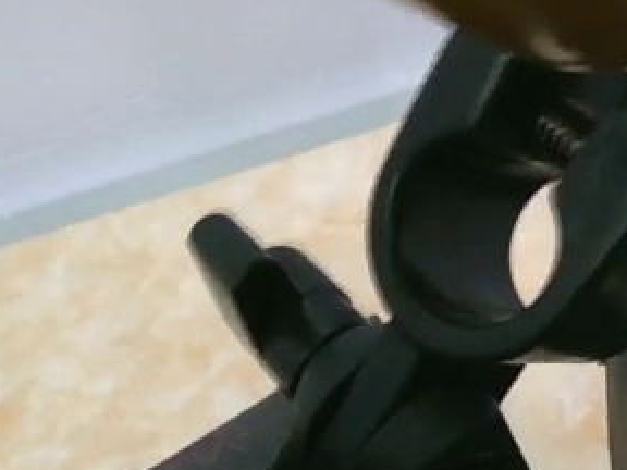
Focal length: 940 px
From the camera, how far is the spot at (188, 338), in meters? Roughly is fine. It's about 0.35 m away.
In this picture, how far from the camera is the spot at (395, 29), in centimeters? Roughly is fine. The camera is 39 cm from the spot at (395, 29).
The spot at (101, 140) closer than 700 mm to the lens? yes
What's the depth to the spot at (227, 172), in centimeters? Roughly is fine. Roughly 41 cm.
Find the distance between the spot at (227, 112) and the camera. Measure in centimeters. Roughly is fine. Close to 41 cm.
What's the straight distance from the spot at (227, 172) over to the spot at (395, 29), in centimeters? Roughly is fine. Approximately 9 cm.
